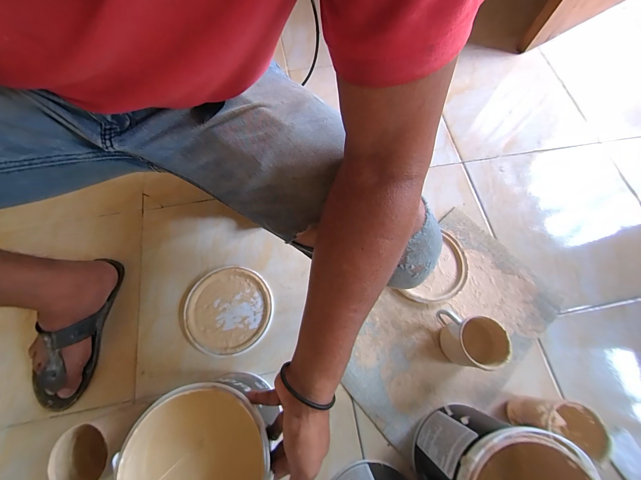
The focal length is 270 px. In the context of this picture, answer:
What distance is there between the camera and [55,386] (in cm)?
48.6

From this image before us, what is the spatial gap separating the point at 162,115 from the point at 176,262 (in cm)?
36.3

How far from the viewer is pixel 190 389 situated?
1.173 feet

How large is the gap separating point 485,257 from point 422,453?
0.407m

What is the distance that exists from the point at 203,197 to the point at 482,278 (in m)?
0.668

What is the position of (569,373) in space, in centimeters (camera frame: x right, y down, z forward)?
(51.7, 27.8, 56.4)

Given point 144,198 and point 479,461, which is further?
point 144,198

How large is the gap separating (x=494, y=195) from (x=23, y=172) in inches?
34.08

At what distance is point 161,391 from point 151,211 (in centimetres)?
38.9

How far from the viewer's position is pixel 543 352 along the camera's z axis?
0.554 meters

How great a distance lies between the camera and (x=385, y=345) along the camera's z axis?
0.552m

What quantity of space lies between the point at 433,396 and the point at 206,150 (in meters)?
0.571

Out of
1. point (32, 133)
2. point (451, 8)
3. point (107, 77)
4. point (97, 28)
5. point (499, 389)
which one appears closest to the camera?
point (451, 8)

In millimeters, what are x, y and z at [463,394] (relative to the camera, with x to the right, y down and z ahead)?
(274, 296, 518)

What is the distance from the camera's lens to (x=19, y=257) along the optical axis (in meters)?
0.408

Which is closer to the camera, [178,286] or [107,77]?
[107,77]

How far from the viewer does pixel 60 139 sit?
32.1 cm

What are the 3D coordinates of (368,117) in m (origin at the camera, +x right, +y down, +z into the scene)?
(0.037, -0.093, 0.206)

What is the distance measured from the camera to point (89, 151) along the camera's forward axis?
0.345m

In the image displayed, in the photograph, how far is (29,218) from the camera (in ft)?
2.071

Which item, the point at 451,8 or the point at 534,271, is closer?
the point at 451,8

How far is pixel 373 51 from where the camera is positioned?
16.4 centimetres

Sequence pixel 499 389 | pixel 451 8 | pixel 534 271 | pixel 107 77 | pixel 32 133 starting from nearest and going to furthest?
1. pixel 451 8
2. pixel 107 77
3. pixel 32 133
4. pixel 499 389
5. pixel 534 271
